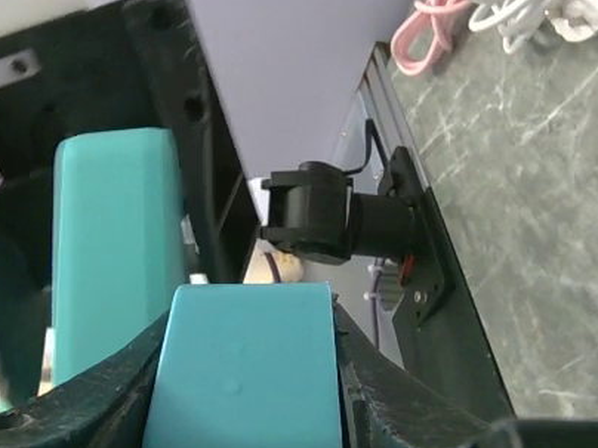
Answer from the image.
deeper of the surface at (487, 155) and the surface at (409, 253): surface at (409, 253)
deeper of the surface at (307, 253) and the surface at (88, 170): surface at (307, 253)
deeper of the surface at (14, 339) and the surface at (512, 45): surface at (512, 45)
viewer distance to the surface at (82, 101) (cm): 21.8
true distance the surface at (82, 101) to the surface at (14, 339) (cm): 9.1
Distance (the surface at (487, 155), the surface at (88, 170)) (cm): 38.6
